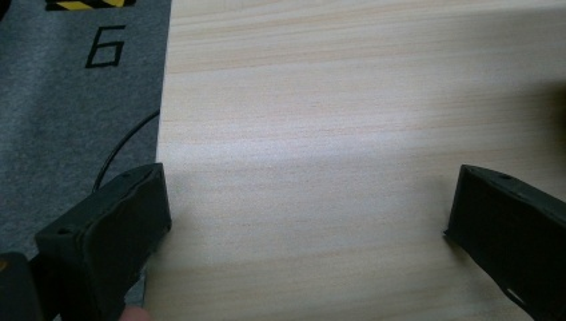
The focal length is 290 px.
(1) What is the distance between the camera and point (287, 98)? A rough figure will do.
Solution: Point (287, 98) lies at roughly 12 cm from the camera.
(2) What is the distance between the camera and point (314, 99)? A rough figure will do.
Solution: Point (314, 99) lies at roughly 12 cm from the camera.
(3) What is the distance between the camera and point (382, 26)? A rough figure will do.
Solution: Point (382, 26) lies at roughly 14 cm from the camera.
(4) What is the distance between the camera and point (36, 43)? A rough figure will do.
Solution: Point (36, 43) lies at roughly 103 cm from the camera.
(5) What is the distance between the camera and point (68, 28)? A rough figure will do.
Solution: Point (68, 28) lies at roughly 107 cm from the camera.
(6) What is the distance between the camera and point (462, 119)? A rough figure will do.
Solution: Point (462, 119) lies at roughly 12 cm from the camera.
